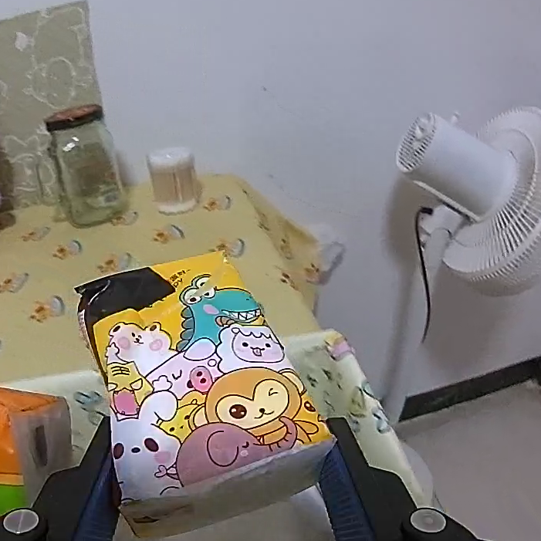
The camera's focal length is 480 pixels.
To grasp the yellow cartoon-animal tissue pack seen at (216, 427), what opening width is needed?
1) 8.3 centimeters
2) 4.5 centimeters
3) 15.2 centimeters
2)

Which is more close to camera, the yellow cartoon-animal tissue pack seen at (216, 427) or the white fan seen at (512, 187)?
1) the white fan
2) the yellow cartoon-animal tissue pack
2)

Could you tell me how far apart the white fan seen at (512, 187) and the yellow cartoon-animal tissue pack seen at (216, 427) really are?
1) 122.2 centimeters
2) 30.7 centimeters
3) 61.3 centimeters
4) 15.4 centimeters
3)

